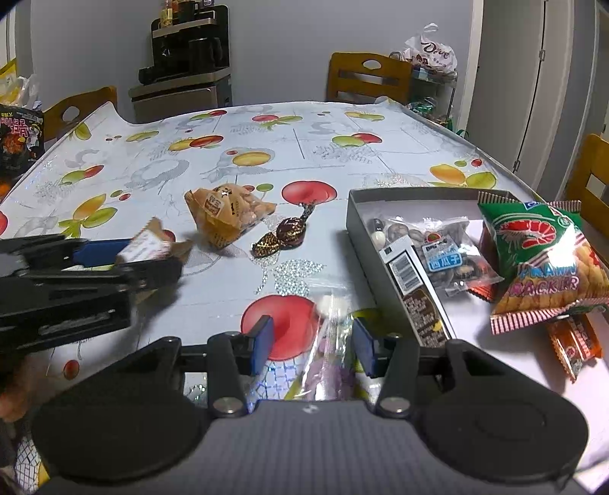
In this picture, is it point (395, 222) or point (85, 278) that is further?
point (395, 222)

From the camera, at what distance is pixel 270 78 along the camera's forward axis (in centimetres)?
124.2

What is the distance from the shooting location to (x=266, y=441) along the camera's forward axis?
4.5 centimetres

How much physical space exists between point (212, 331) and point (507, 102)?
271.0 centimetres

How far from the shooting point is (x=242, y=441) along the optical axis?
4.4 cm

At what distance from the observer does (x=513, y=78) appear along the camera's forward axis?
5.089 ft

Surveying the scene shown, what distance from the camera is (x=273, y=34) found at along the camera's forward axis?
1083 mm

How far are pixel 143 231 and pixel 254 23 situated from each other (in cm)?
141.7

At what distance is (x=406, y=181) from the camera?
33.2 centimetres

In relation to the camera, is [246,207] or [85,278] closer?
[85,278]

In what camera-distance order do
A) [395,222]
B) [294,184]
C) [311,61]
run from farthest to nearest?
[311,61], [294,184], [395,222]

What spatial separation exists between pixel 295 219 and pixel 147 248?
124mm

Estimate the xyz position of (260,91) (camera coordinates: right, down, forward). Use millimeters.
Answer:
(-260, -851, 1282)

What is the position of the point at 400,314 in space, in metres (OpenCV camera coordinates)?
(0.050, 0.032, 0.148)

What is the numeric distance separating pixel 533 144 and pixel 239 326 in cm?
251.4

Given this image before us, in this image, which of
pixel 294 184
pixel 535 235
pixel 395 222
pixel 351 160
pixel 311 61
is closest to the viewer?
pixel 535 235

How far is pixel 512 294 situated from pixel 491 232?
3.00 inches

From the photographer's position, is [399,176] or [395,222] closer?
[395,222]

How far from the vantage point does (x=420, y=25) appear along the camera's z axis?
103.3 centimetres

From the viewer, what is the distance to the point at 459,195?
0.821 ft

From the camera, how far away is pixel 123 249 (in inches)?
6.65

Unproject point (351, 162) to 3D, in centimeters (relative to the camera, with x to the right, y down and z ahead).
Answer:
(5.6, -12.7, 37.2)

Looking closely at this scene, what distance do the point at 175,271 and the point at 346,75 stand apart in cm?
144.7
